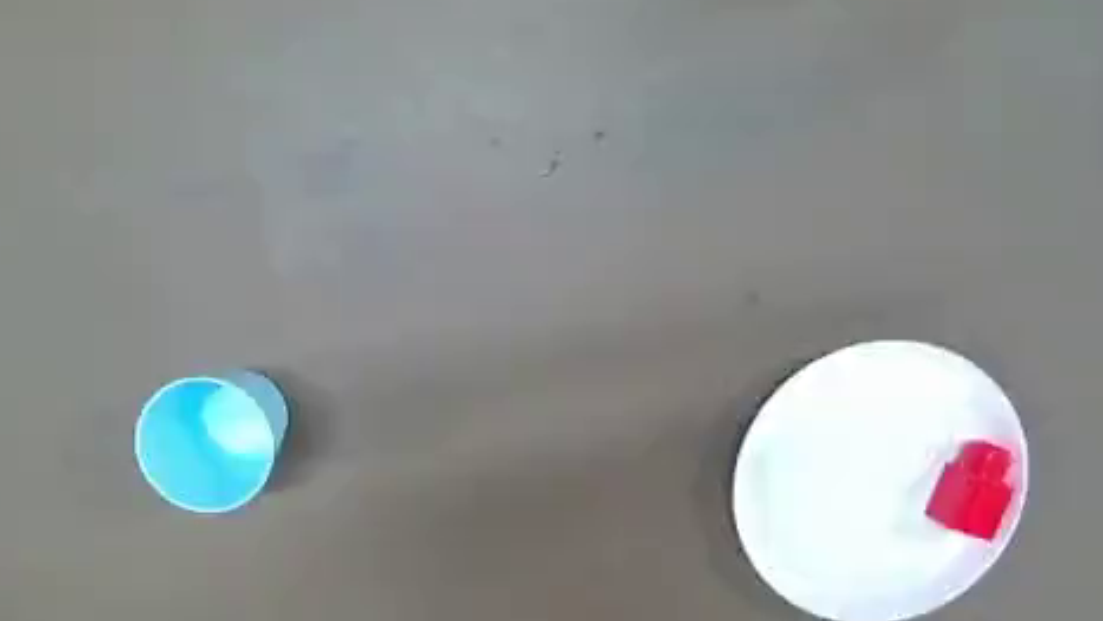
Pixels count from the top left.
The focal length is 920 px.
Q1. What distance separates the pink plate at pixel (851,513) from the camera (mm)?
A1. Approx. 578mm.

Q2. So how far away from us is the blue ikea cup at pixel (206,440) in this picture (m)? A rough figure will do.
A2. Approx. 0.57m.

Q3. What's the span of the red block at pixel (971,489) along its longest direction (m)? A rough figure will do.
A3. Approx. 0.06m.

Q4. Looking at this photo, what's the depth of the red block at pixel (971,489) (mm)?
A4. Approx. 556mm.

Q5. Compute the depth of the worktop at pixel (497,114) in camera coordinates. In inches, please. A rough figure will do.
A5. Approx. 21in.

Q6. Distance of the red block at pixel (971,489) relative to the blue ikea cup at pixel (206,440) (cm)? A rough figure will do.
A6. Approx. 47cm.

